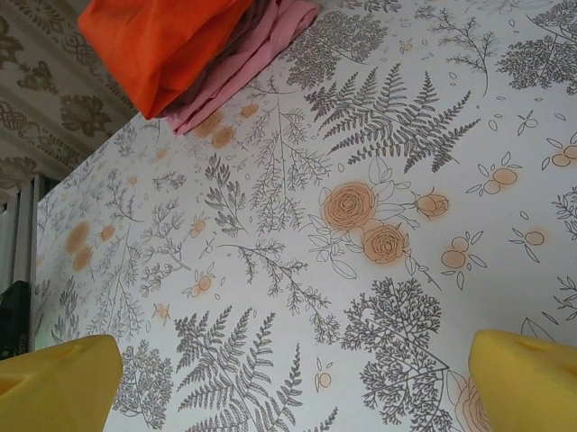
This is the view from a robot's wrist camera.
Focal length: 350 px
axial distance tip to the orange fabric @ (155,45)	27.8 centimetres
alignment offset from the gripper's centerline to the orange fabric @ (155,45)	12.0 centimetres left, 7.8 centimetres up
